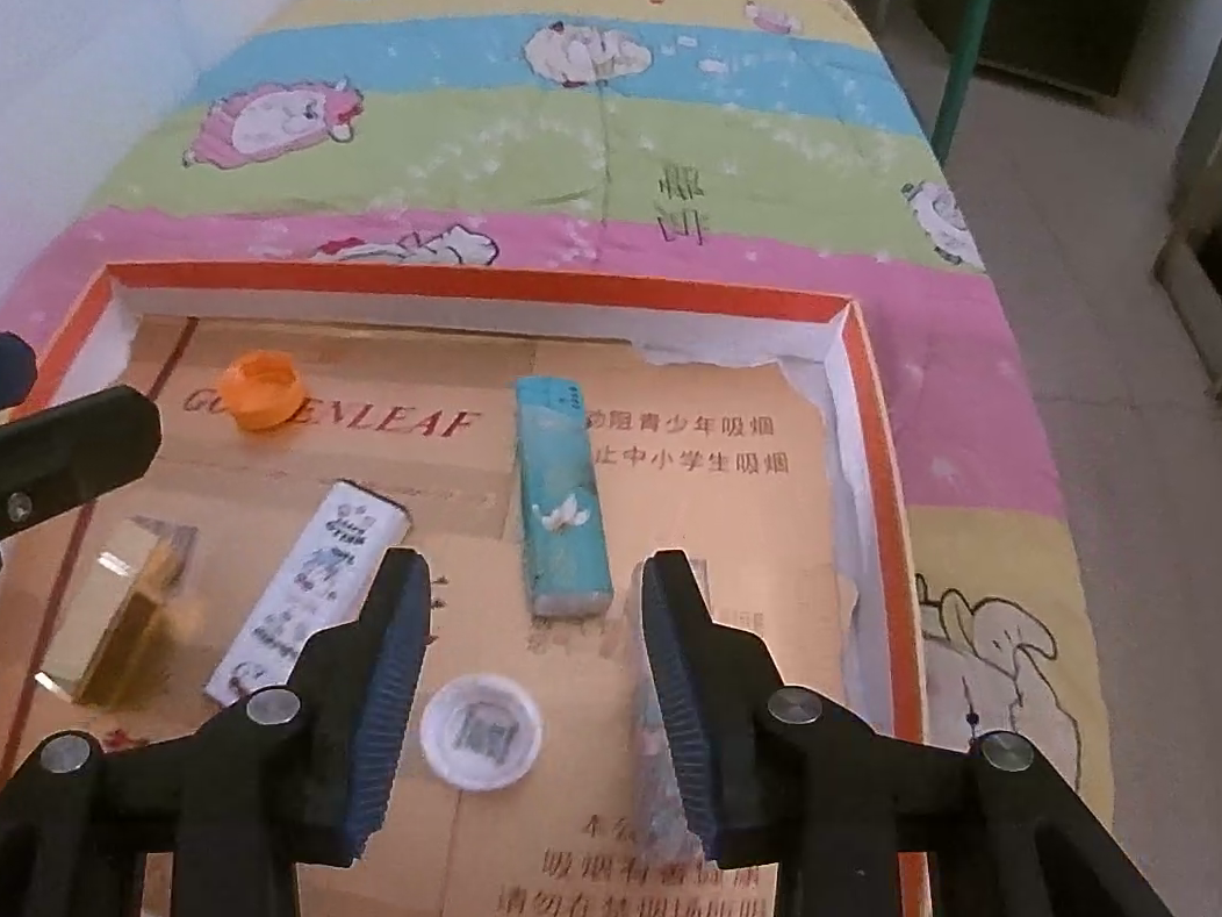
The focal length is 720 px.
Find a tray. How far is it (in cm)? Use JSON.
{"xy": [875, 472], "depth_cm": 19.6}
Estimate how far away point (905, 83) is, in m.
1.503
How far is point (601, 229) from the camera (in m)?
0.311
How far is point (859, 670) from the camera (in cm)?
17.8
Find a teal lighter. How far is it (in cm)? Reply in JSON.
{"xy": [561, 495], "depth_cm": 20.6}
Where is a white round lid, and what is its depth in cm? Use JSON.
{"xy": [482, 733], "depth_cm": 16.8}
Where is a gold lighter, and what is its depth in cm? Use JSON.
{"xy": [126, 617], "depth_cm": 18.1}
